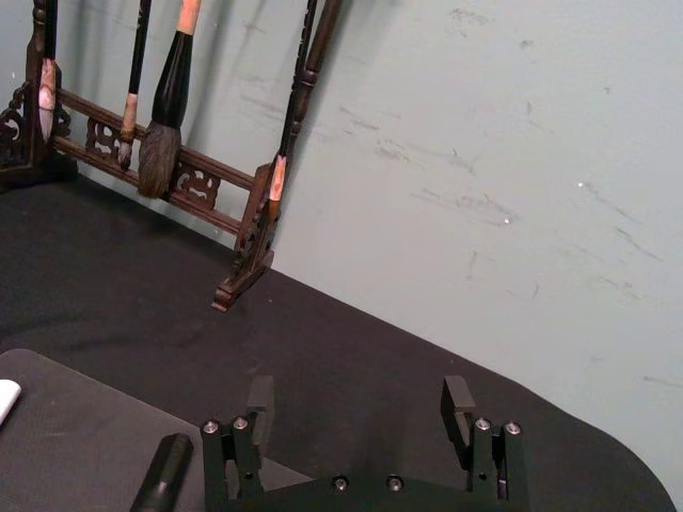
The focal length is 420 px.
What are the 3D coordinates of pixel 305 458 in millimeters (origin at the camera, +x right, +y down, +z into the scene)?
(-21, 130, 269)

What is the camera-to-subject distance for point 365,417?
315 millimetres

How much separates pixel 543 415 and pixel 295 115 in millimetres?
346

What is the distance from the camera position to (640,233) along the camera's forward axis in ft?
1.101

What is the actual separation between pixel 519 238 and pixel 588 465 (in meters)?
0.199

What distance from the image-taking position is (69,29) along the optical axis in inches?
16.89

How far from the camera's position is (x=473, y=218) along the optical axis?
37.2 cm

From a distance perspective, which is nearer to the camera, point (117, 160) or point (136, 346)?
point (136, 346)

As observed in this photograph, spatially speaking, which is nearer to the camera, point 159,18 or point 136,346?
point 136,346

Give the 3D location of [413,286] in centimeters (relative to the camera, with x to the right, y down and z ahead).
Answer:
(7.3, 2.9, 41.1)

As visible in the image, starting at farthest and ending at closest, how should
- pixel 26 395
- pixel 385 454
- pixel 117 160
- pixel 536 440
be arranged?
pixel 117 160, pixel 536 440, pixel 385 454, pixel 26 395

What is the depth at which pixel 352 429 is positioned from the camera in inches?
11.88

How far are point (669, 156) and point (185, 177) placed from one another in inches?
15.66

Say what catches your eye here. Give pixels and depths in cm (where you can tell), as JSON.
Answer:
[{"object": "white marker", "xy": [5, 400]}, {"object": "mat", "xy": [64, 437], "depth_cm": 22.7}]

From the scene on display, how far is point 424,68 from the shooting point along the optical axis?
34.3cm

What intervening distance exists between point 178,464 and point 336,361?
0.164 metres

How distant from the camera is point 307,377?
33.1 centimetres

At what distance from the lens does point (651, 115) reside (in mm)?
308
